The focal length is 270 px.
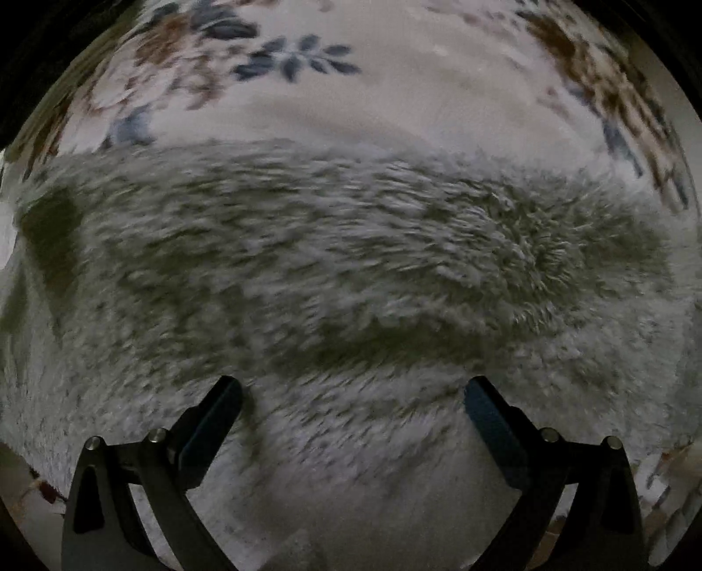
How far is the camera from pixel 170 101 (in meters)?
0.11
